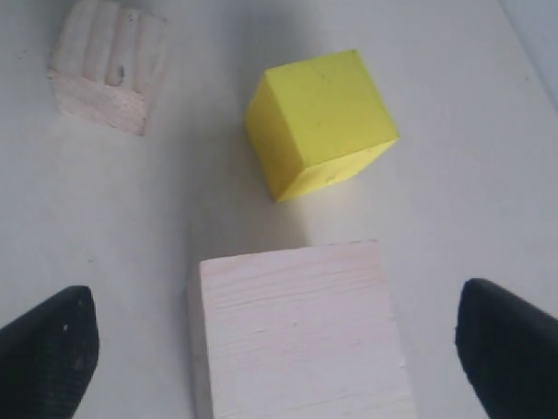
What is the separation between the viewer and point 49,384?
9.8 cm

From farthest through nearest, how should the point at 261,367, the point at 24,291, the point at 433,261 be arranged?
1. the point at 433,261
2. the point at 24,291
3. the point at 261,367

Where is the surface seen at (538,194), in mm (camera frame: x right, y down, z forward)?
(196, -11, 349)

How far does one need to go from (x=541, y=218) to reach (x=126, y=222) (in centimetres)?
29.4

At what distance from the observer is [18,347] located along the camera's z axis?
0.287ft

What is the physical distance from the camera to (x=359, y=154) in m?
0.250

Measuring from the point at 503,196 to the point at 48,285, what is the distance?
307mm

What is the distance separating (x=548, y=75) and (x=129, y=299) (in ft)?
1.185

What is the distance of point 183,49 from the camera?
303mm

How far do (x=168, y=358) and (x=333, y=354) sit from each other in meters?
0.101

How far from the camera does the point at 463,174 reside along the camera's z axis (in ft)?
1.098

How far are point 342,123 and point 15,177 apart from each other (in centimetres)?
18.5

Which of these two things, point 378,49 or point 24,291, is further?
point 378,49

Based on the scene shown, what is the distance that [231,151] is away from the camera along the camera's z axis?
29.1 cm

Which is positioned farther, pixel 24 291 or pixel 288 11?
pixel 288 11

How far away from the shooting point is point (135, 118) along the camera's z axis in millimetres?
258

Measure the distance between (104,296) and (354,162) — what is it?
15.9cm

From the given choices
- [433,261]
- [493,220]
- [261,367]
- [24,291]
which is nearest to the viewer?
[261,367]

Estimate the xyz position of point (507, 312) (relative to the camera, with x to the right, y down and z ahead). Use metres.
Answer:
(0.049, 0.022, 0.100)

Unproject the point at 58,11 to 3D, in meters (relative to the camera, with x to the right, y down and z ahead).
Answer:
(-0.142, -0.128, 0.288)

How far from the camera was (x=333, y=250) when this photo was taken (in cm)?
20.5

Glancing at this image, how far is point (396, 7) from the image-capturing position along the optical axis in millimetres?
361

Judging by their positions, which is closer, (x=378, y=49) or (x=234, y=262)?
(x=234, y=262)
